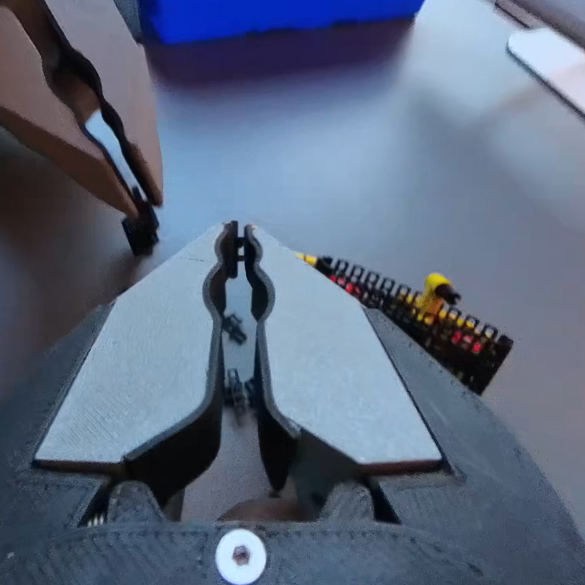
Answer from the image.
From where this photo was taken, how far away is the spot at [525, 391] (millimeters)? approximately 231 mm
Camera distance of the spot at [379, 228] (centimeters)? approximately 27.2 cm
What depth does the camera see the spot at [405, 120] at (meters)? approximately 0.338 m
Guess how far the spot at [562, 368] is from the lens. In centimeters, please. approximately 24.2 cm
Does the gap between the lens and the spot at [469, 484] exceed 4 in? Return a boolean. false
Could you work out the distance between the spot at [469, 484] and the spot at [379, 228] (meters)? approximately 0.217 m
